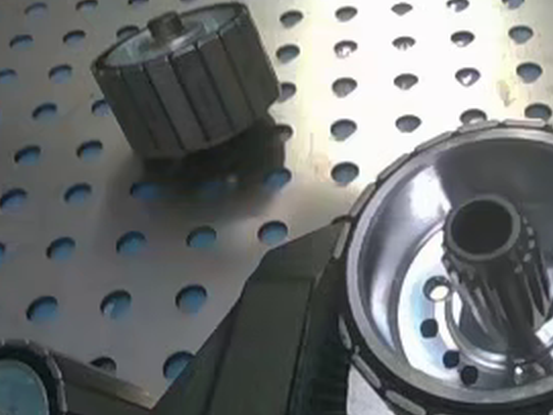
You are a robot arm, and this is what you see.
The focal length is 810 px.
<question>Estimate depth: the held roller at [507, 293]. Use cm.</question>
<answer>8 cm</answer>
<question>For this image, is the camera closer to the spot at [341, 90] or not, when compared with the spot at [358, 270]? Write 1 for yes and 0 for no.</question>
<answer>0</answer>
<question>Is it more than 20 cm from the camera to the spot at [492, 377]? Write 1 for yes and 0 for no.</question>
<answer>0</answer>
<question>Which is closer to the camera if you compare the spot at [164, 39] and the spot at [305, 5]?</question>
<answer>the spot at [164, 39]</answer>
